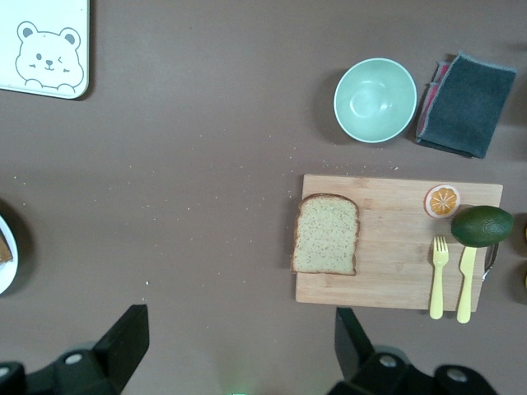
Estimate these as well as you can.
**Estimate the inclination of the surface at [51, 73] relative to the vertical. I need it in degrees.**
89 deg

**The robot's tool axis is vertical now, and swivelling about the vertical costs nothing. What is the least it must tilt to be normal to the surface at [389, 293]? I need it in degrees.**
0 deg

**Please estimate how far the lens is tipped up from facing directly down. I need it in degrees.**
13 deg

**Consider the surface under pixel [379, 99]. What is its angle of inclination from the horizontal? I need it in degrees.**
19 deg

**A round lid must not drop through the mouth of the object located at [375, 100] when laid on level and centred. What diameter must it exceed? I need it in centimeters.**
11 cm

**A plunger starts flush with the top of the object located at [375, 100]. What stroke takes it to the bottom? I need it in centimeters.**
4 cm

